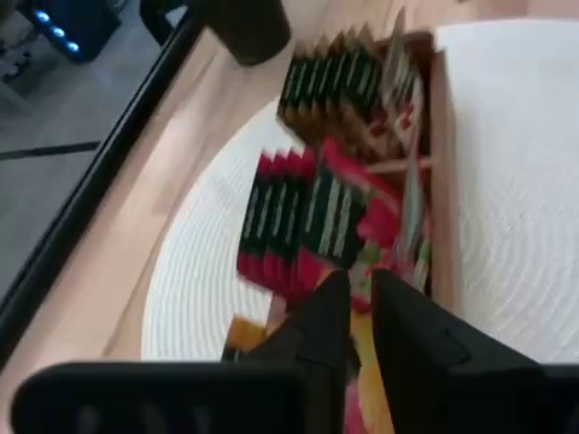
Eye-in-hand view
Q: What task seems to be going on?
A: The gripper seems to be picking or placing sachets in a divided box.
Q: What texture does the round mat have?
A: Fine ridged or woven texture
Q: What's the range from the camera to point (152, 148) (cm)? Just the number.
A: 41.2
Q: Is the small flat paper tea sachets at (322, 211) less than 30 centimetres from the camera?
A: Yes
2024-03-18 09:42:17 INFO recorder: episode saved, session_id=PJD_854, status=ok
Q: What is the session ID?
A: PJD_854
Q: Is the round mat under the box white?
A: Yes, the round mat is white.
